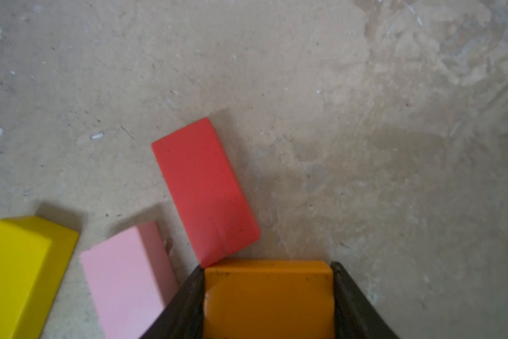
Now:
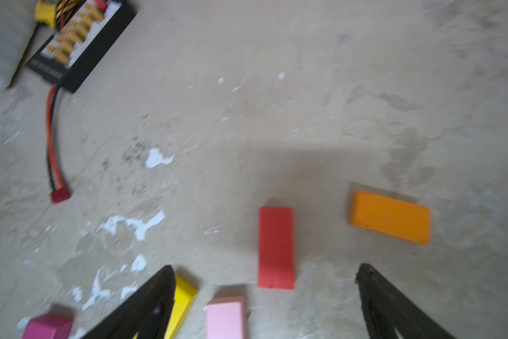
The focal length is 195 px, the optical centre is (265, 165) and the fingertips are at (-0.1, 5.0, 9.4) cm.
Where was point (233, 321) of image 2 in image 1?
[133, 257]
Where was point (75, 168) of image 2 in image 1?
out of view
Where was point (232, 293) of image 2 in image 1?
[137, 221]
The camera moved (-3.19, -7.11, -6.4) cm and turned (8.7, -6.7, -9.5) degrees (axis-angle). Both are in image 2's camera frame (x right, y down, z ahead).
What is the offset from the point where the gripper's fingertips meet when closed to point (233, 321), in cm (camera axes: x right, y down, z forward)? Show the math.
Same point in image 1: (133, 257)
Lens distortion: small
Without the rotation = (133, 257) rotated by (-8.7, 6.7, 9.5) degrees = (140, 265)
Parallax in x = 140 − 233 = -93 px
Pixels from centre = 140 − 265 = -125 px
Depth = (focal length × move right − pixels from centre × move ahead) ÷ parallax = (195 × (-3.19) − (-125) × (-6.4)) ÷ (-93) = (-622.05 − 800) ÷ (-93) = -1422.05 ÷ (-93) = 15.3 cm
Right of the camera ≈ -2.5 cm
Down from the camera ≈ 11.5 cm
From the fingertips = (right, down, depth) − fingertips = (-2.5, 11.5, 15.3) − (-0.1, 5.0, 9.4) = (-2.4, 6.5, 5.9) cm
Would the fingertips close on that exact spot? no
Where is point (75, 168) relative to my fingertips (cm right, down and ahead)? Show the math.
Same point in image 1: out of view, so can't triangulate
Estimated depth ≈ 21.9 cm
Right of the camera ≈ -21.5 cm
Down from the camera ≈ 0.3 cm
From the fingertips = (right, down, depth) − fingertips = (-21.5, 0.3, 21.9) − (-0.1, 5.0, 9.4) = (-21.4, -4.7, 12.5) cm
Would the fingertips close on that exact spot? no
